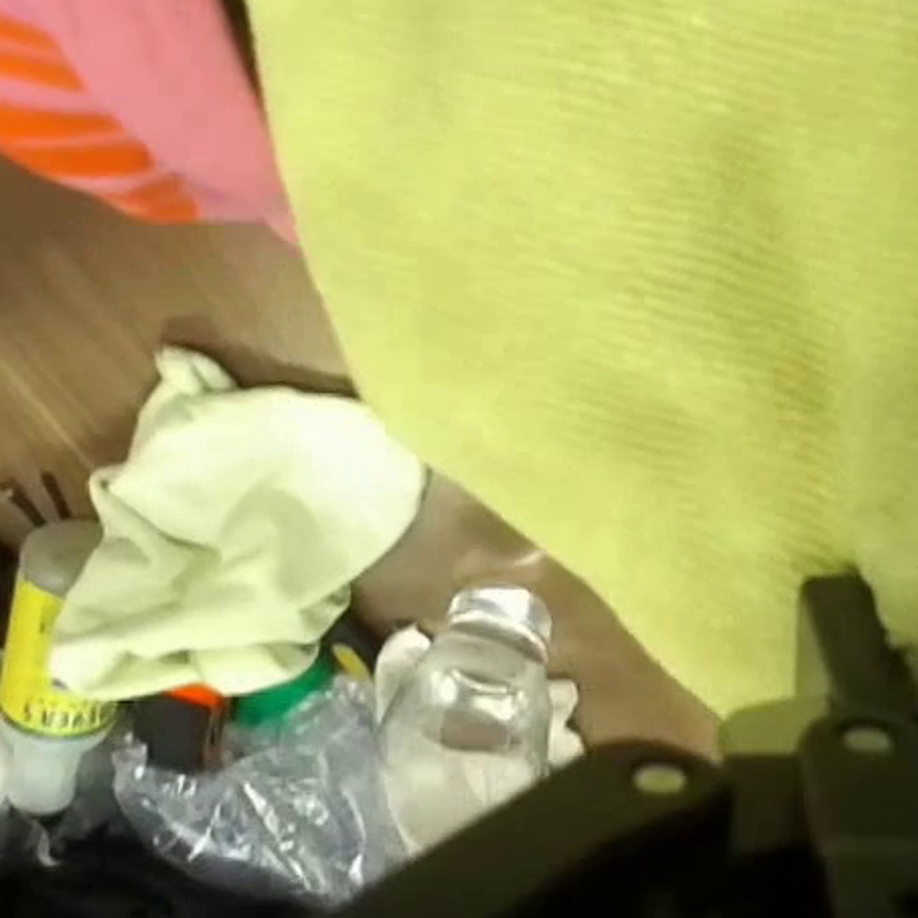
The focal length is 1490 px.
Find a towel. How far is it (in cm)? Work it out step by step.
Pixel: (256, 501)
Edge pixels: (99, 512), (347, 587)
Span in pixels = sqrt((347 - 99)^2 + (587 - 512)^2) = 259 px
Real span ≈ 14.4 cm
Depth = focal length * real span / span in pixels = 1490 * 14.4 / 259 = 82.8 cm
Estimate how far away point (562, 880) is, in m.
0.106
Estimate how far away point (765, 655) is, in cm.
18.1
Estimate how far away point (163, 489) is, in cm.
79.6
